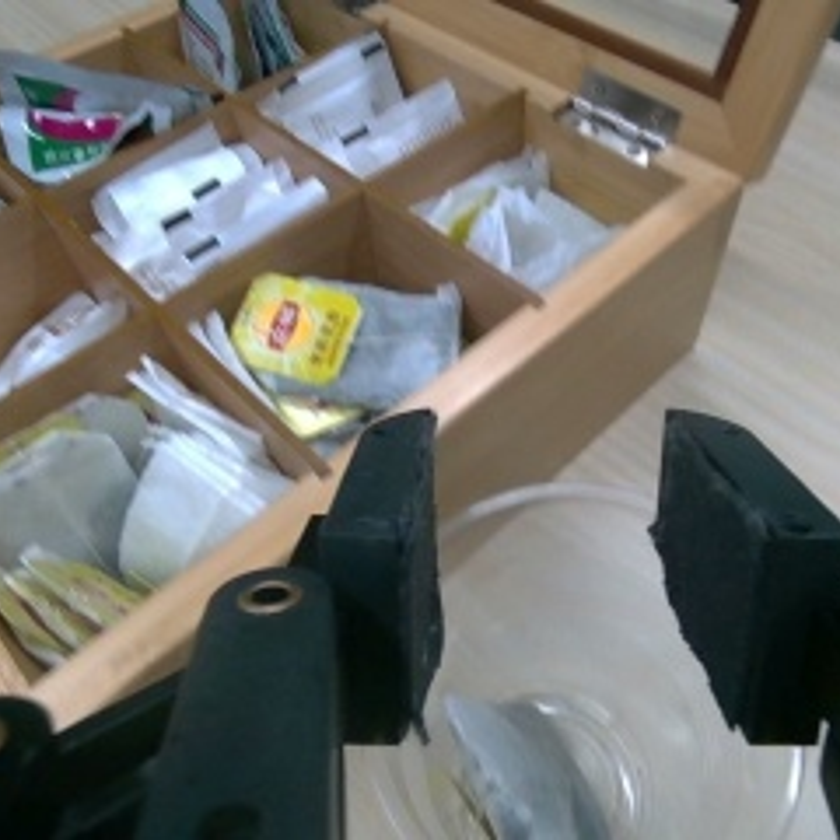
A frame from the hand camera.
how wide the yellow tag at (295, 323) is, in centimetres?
3
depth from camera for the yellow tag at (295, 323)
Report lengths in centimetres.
21
